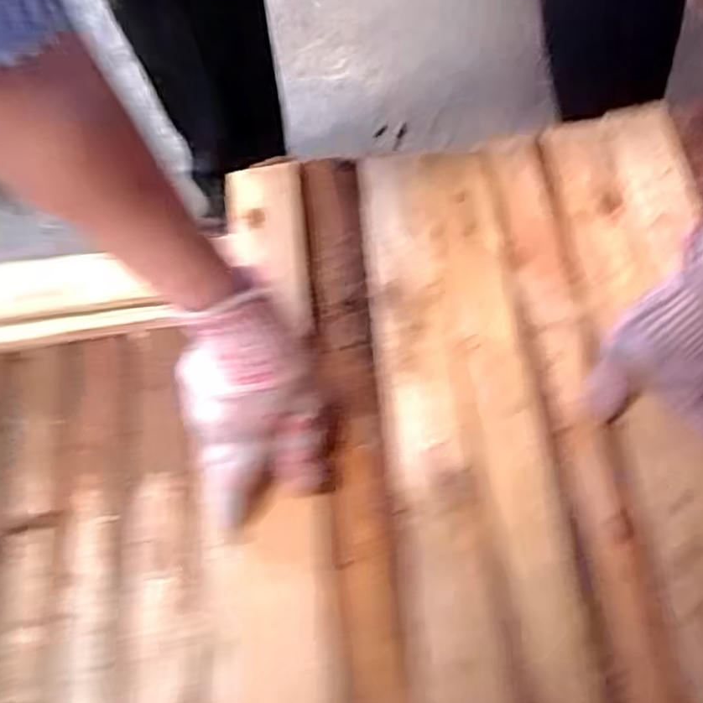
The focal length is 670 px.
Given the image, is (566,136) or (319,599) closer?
(319,599)

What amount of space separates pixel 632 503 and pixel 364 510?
0.570 ft

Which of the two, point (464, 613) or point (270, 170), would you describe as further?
point (270, 170)

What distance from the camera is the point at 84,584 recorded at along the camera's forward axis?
1.716 feet

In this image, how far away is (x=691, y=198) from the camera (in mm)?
480

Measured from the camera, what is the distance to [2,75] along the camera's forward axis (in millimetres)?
313

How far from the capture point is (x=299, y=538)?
0.44 m

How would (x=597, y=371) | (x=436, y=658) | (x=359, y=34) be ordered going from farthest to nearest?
(x=359, y=34) > (x=597, y=371) > (x=436, y=658)

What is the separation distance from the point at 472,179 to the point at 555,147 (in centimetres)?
7.5

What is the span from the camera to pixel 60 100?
331 millimetres

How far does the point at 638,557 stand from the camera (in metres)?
0.39

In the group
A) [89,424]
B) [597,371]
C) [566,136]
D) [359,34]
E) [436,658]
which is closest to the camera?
[436,658]

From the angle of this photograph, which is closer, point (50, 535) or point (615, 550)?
point (615, 550)

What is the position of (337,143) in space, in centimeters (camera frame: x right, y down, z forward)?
(-1.3, -27.3, 89.2)

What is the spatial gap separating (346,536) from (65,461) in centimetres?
25.8

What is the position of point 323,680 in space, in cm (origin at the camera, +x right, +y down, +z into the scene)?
(-1.5, 19.9, 41.0)

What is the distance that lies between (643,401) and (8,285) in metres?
0.55

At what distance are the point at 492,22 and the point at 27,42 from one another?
2.618 ft

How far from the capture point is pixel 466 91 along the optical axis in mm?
898

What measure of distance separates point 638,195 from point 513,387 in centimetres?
18.7

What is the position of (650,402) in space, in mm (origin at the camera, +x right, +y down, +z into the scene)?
(200, 34, 420)

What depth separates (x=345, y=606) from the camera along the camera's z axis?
0.42 meters

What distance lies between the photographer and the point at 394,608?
1.355ft
